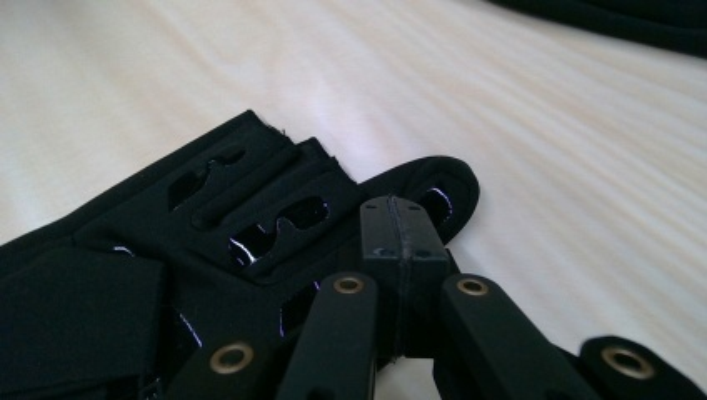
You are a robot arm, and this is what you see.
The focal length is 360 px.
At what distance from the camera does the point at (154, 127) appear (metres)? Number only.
0.144
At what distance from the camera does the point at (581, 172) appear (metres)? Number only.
0.133
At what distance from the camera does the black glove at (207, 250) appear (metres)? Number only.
0.097
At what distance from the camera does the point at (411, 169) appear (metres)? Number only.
0.113
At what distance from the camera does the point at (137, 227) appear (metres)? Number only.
0.100
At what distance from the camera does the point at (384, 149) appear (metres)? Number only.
0.138
